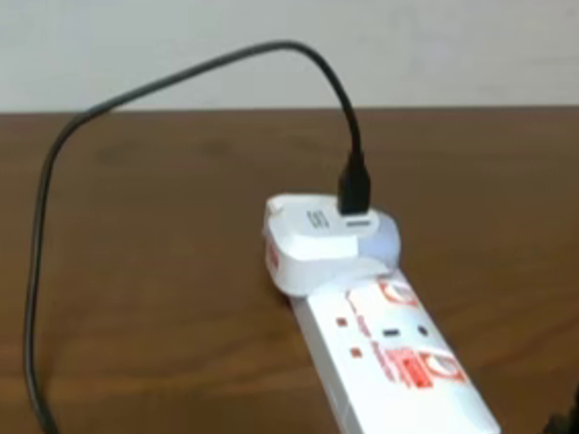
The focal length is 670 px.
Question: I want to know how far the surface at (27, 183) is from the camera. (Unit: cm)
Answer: about 48.4 centimeters

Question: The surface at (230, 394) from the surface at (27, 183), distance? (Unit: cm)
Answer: about 25.5 centimeters

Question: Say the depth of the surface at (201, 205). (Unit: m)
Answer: about 0.479 meters

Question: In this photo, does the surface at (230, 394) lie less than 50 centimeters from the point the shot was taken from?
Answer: yes

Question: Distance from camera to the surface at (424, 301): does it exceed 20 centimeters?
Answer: yes

